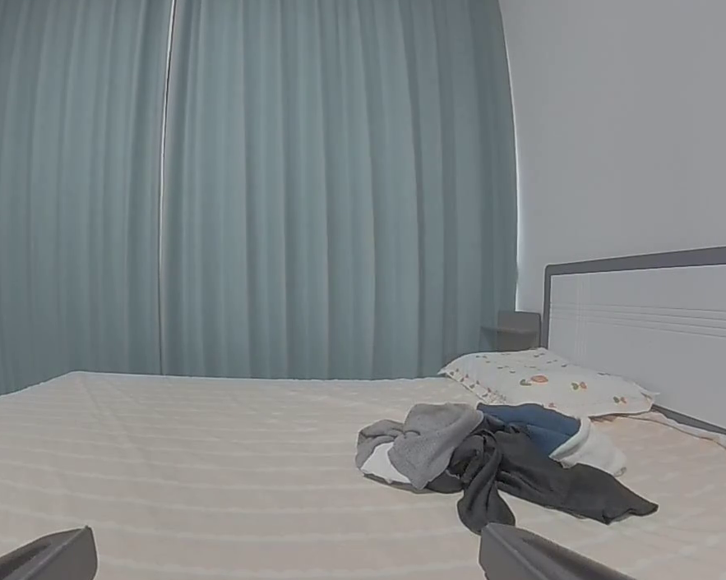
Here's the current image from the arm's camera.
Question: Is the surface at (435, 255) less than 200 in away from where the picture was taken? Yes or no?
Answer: yes

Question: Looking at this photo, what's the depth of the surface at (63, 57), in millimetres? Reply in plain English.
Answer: Looking through the camera, the surface at (63, 57) is about 1743 mm away.

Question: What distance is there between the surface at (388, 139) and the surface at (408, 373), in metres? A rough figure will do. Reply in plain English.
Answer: The real-world distance between the surface at (388, 139) and the surface at (408, 373) is approximately 1.10 m.

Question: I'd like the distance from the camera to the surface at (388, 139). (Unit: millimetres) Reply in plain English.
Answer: The surface at (388, 139) has a depth from the camera of 1984 mm.

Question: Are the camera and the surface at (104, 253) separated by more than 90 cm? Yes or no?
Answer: yes

